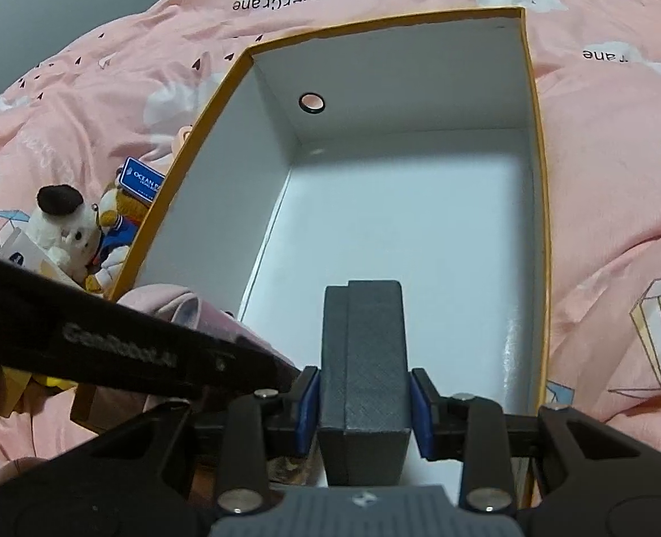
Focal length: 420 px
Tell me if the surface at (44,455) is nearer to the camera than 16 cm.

no

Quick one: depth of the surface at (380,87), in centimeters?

32.0 cm or so.

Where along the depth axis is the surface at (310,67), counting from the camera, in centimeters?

The surface at (310,67) sits about 31.6 cm away.

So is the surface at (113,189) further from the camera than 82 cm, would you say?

no

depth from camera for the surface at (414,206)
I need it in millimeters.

The depth is 316 mm.

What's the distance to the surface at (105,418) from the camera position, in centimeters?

Its depth is about 19.3 cm.

